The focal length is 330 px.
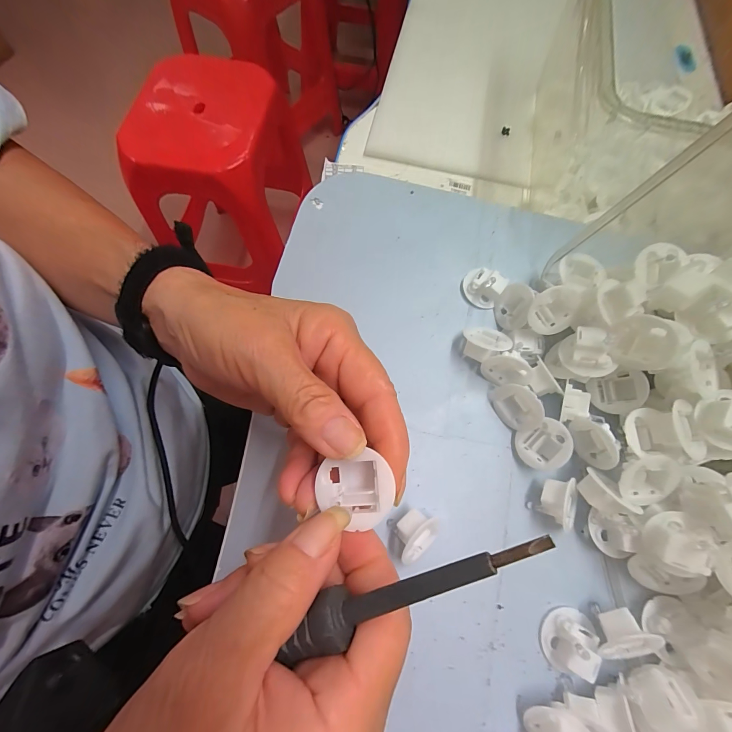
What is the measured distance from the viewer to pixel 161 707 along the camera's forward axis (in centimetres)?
8.7

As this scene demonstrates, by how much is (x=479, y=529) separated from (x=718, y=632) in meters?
0.119

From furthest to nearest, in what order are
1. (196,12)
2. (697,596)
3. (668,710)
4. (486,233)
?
(196,12) > (486,233) > (697,596) > (668,710)

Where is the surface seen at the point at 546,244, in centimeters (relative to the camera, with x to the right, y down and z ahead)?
(14.5, -9.8, 26.9)

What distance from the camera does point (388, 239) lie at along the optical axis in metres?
0.272

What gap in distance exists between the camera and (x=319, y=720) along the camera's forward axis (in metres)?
0.088

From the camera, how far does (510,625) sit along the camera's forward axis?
198mm

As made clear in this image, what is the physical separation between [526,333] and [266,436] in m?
0.194

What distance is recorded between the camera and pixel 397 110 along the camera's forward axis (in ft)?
1.454

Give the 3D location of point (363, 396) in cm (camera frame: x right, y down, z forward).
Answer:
(-0.1, 1.3, 14.5)

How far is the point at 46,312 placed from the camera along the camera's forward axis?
19.4cm

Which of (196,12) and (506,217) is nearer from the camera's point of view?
(506,217)

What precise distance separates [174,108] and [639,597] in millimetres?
945

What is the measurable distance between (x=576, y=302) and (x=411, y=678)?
0.803ft

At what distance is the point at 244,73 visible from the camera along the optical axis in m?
0.678

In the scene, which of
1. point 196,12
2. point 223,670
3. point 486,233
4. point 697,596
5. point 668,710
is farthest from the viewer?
point 196,12

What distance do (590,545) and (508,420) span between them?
9.1 cm

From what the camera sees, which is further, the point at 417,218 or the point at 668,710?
the point at 417,218

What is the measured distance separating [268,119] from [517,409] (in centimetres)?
91.6

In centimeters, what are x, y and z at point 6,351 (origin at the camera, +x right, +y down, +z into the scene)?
(-17.4, -0.7, 16.2)

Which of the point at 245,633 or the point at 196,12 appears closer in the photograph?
the point at 245,633

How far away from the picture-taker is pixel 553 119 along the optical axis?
377 millimetres

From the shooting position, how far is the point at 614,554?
0.652ft
